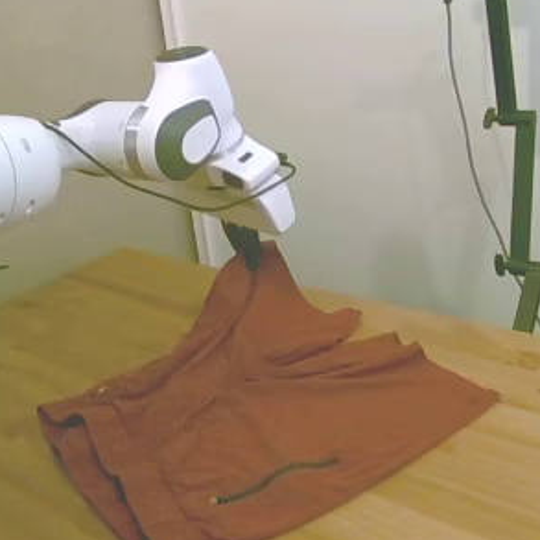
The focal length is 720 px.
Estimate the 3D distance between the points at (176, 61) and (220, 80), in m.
0.064
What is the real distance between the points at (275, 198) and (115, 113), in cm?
22.7
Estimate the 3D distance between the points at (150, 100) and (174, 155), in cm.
7.7
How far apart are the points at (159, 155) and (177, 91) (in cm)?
8.4
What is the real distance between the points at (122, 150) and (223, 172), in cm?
13.9
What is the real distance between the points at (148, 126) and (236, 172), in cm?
14.1
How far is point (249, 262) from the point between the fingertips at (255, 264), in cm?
1.9
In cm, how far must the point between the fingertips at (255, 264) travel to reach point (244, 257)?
2.5
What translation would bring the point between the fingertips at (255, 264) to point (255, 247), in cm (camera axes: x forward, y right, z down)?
-2.7, -0.1, -2.7
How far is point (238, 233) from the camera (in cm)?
101.7
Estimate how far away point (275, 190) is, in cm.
91.8
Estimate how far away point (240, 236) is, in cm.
101.9
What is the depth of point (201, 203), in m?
1.027
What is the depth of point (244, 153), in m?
0.928
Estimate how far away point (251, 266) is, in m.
1.043
